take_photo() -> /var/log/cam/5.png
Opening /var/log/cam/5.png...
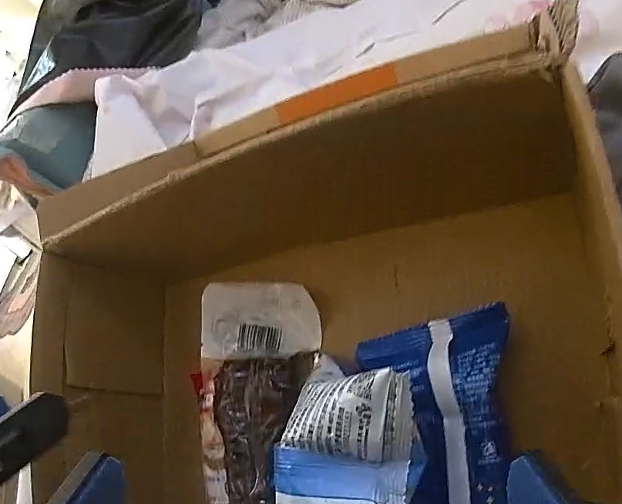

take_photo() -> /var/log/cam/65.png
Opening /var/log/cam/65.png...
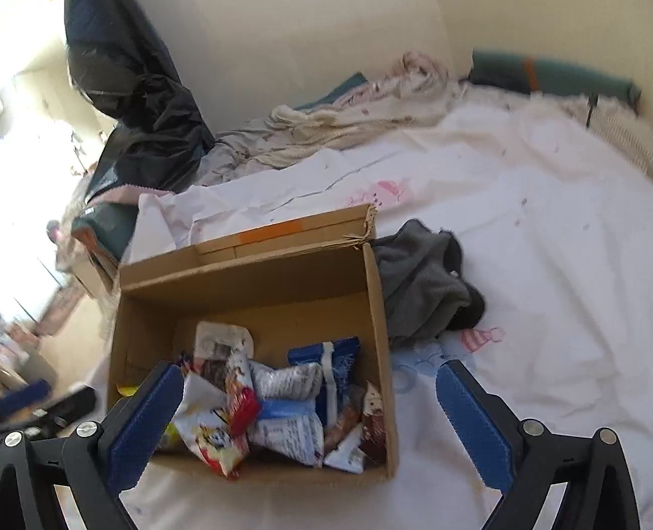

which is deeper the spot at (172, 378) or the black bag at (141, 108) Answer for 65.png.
The black bag at (141, 108), I'd say.
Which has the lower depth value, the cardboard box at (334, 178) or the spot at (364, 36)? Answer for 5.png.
That's the cardboard box at (334, 178).
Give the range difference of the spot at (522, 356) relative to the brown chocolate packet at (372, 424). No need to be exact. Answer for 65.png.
4 cm.
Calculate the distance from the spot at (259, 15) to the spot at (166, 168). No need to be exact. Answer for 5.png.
I'd say 77 cm.
